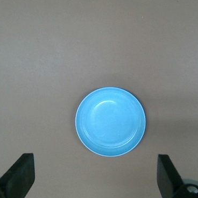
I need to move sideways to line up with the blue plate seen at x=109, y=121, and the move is 0.013 m right.
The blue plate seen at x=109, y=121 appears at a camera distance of 0.611 m.
